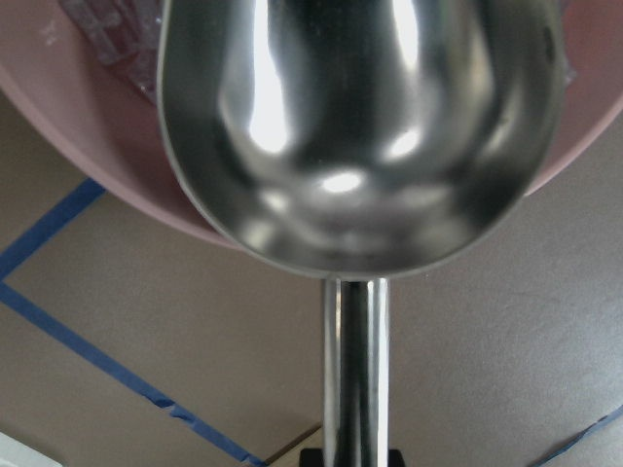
[request] What's the distance between the point at [249, 188] and the point at [114, 180] in inches?
[reply] 1.5 inches
[request] Calculate the distance from the point at [422, 435] to the point at [91, 307]. [inches]
[reply] 9.8 inches
[request] the depth at the point at [35, 36] in inches?
[reply] 4.8 inches
[request] Estimate depth: the point at [249, 188]. [inches]
[reply] 4.5 inches
[request] Measure the straight-line distance from the point at [177, 370] to the point at [583, 311]. [inches]
[reply] 10.8 inches
[request] Is the camera closer to the point at [422, 435] than to the point at [114, 180]? (yes/no)
[reply] no
[request] If I'm looking through this camera, how far away is the point at [177, 370] in inches?
[reply] 10.6 inches
[request] What's nearer the camera in this picture, the point at [583, 311] or the point at [91, 307]?
[reply] the point at [91, 307]
